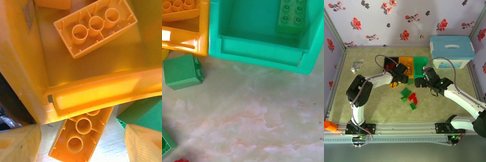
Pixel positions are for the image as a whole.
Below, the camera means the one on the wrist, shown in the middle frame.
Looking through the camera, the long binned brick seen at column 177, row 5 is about 28 cm away.
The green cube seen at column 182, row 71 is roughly 5 cm across.
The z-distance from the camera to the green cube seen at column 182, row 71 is 24 cm.
